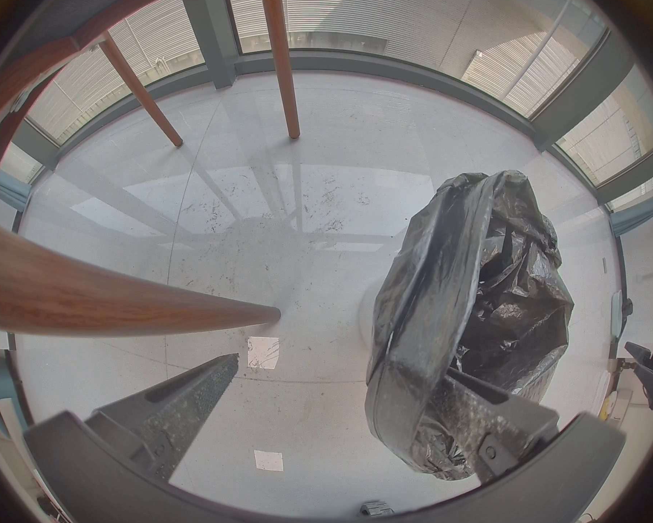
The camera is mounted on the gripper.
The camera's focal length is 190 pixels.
Of the point at [262, 157] and the point at [276, 379], which sits deeper in the scene? -> the point at [262, 157]
I'd like the distance from the camera to the point at [236, 154]. Report lengths in cm. -> 36.9 cm
Give me the depth of the point at [203, 255]. Report lengths in cm. -> 33.0 cm
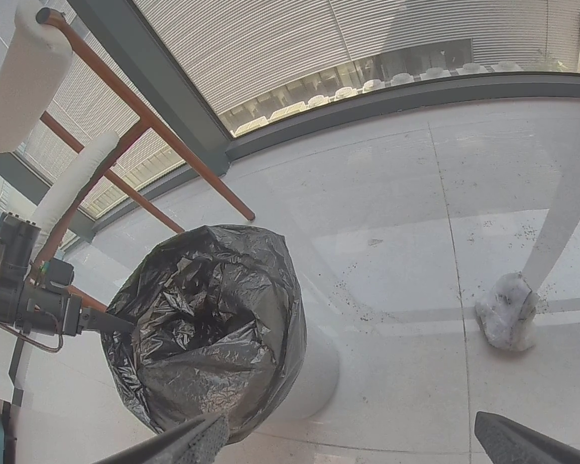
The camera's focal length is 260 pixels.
Of the point at [544, 162] and the point at [368, 159], which sits deeper in the scene? -> the point at [368, 159]
I'd like the distance from the camera to the point at [164, 327]. Report lengths in cm. -> 33.1 cm
Give me the depth of the point at [273, 92]. Report lengths in cm. -> 87.0 cm
